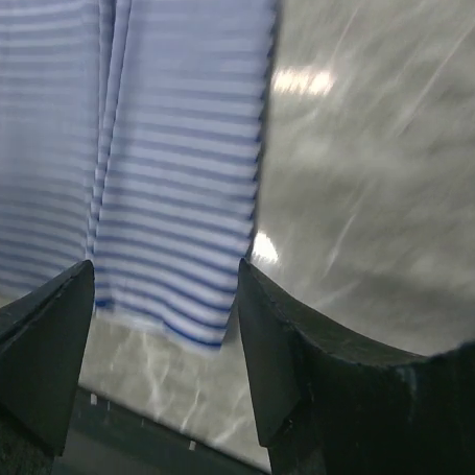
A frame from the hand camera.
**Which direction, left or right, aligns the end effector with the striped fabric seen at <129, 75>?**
Left

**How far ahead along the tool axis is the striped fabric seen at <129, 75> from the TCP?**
133 mm

